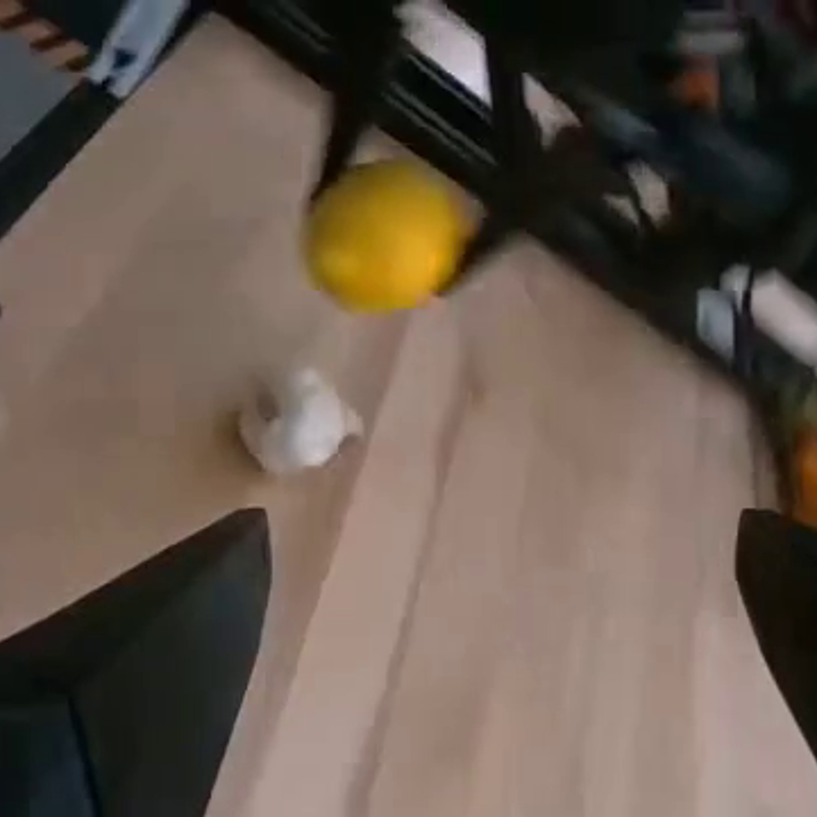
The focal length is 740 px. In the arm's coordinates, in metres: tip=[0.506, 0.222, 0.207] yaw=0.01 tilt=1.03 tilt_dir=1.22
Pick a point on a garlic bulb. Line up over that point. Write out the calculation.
Garlic bulb: at (298, 425)
Going straight down, the gripper lands at: (166, 736)
Offset right in the image ≈ 0.021 m
Offset up in the image ≈ 0.114 m
Image right, in the arm's axes = (cos(yaw), sin(yaw)) = (cos(0.01), sin(0.01)) = (1.000, 0.010)
Image up, in the arm's axes = (-sin(yaw), cos(yaw)) = (-0.010, 1.000)
Move = offset right * image right + offset up * image up = 0.021 * (1.000, 0.010) + 0.114 * (-0.010, 1.000) = (0.020, 0.114) m
Goal = tip + move = (0.506, 0.222) + (0.020, 0.114) = (0.526, 0.336) m
Length of the move = sqrt(0.020^2 + 0.114^2) = 0.116 m
Lined up to begin with (within 0.02 m)? 0.116 >= 0.02, so no
